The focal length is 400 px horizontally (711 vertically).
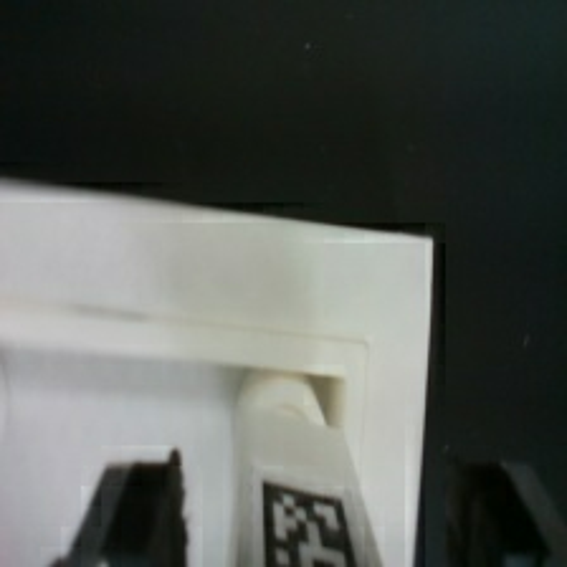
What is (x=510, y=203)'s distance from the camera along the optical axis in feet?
0.542

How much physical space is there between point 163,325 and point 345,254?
2.34 inches

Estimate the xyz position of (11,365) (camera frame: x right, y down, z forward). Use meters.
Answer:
(-0.102, 0.018, 0.147)

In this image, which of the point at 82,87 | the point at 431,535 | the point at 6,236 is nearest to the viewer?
the point at 6,236

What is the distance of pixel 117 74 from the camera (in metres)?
0.148

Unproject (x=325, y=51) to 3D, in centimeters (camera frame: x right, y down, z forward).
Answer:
(1.5, -5.0, 15.5)

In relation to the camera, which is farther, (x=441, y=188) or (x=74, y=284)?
(x=441, y=188)

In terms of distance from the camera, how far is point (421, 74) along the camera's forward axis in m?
0.159

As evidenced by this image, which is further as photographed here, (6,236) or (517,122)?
(517,122)

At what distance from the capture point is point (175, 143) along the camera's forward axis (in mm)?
152

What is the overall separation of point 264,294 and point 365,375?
3.7 cm

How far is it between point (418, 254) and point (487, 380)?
2.39 inches

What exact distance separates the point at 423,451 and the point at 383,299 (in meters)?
0.056

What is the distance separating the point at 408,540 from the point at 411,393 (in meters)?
0.029

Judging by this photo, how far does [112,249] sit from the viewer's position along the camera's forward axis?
12.3 cm

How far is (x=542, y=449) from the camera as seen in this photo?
173 mm

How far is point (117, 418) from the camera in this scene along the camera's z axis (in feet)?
0.497

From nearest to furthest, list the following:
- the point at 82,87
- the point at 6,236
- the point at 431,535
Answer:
the point at 6,236
the point at 82,87
the point at 431,535

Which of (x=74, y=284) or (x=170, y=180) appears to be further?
(x=170, y=180)

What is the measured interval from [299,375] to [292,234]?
0.027m

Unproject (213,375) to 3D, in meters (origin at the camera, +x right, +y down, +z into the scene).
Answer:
(-0.028, 0.021, 0.154)

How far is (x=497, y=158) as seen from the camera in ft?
0.537

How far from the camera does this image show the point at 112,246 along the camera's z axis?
12.3 centimetres
